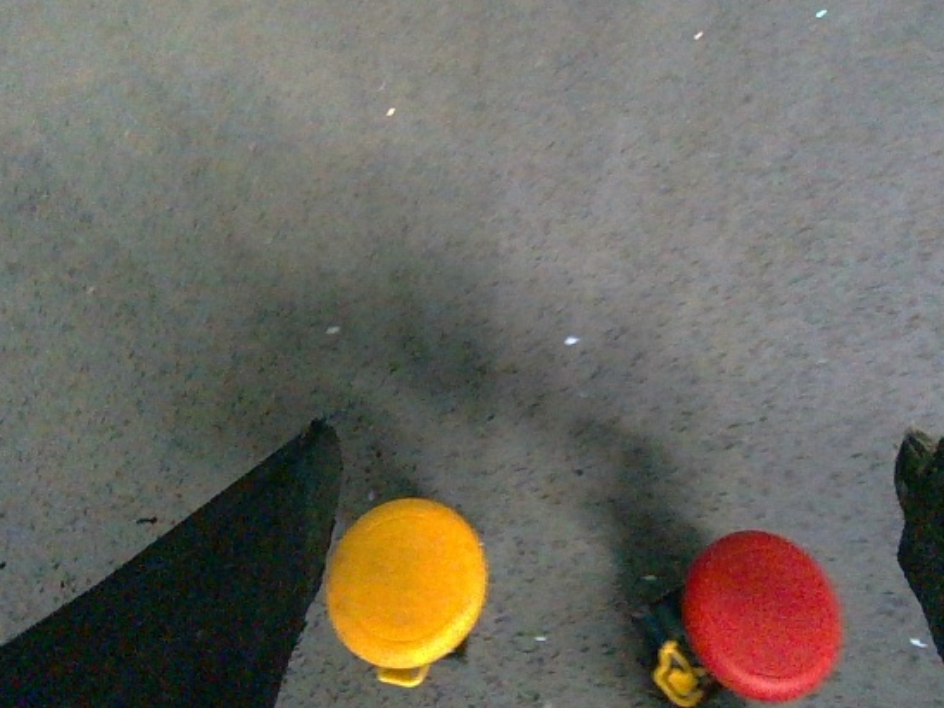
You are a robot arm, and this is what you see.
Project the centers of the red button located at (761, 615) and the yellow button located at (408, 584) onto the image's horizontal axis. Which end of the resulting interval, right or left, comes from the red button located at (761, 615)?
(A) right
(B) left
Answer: A
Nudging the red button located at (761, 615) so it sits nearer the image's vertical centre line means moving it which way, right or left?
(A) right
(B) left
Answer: B
